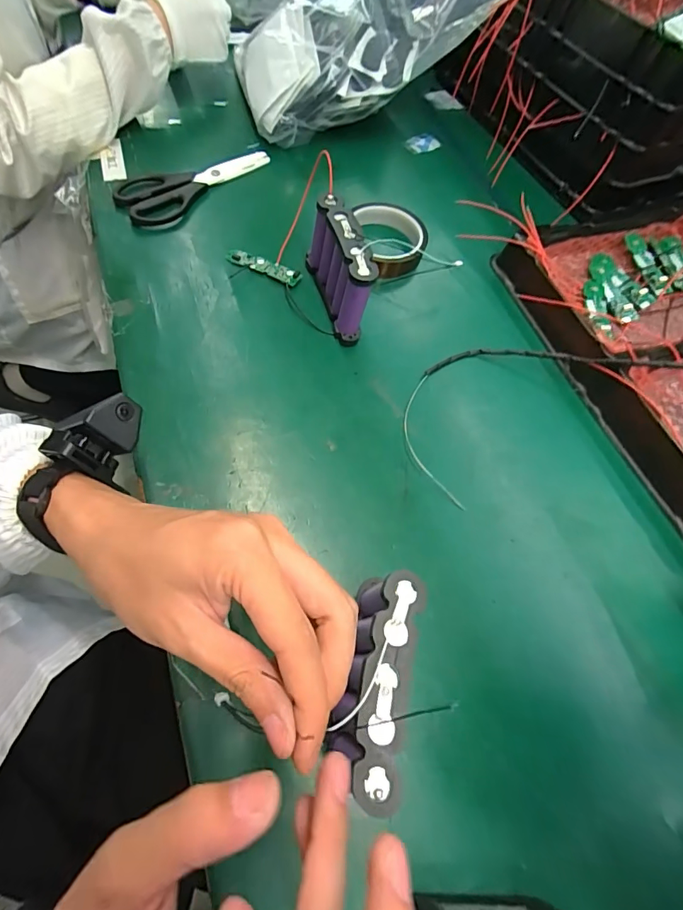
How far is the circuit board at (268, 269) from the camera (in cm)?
44.9
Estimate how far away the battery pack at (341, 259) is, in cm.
40.0
